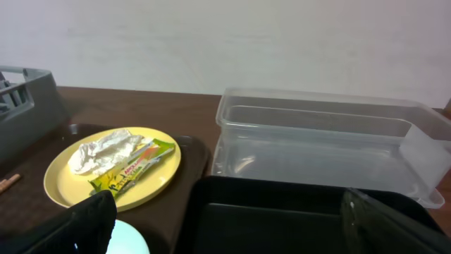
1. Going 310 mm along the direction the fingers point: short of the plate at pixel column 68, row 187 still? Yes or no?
no
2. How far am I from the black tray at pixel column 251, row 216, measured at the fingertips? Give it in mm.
210
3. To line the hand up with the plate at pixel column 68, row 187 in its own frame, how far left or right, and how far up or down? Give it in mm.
213 to the left; 133 down
